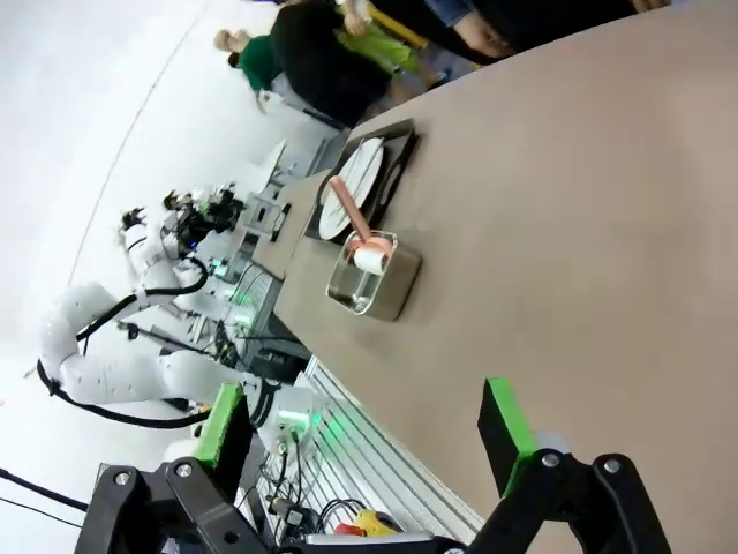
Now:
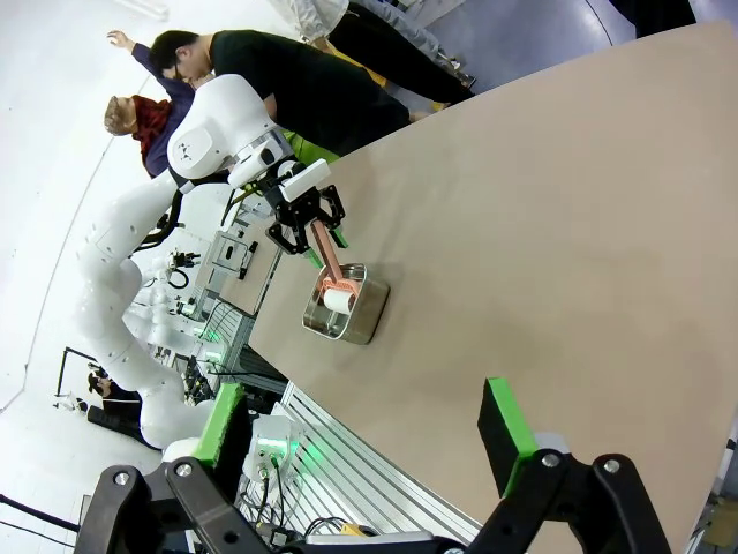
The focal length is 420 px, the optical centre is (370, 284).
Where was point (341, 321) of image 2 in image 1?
[369, 291]
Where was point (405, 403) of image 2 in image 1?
[430, 390]
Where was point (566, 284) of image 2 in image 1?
[621, 269]
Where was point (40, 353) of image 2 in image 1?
hidden
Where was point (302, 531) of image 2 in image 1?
[318, 510]
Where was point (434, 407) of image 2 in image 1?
[461, 399]
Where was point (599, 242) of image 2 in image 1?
[660, 223]
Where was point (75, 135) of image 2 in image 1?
[107, 98]
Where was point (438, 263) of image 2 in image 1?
[475, 235]
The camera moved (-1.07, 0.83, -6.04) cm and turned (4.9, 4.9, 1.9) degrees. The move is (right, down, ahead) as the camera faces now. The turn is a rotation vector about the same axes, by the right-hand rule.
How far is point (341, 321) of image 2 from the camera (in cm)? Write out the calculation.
Match in image 1: (369, 291)
Lens distortion: small
Without the rotation = (369, 291) rotated by (-4.9, -4.9, -1.9) degrees = (334, 328)
Shift in x = 334 − 341 = -7 px, too small to triangulate
Depth by eye ≈ 76.0 cm
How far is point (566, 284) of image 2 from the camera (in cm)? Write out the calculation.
Match in image 1: (621, 269)
Lens distortion: too large to triangulate
Depth by eye ≈ 39.9 cm
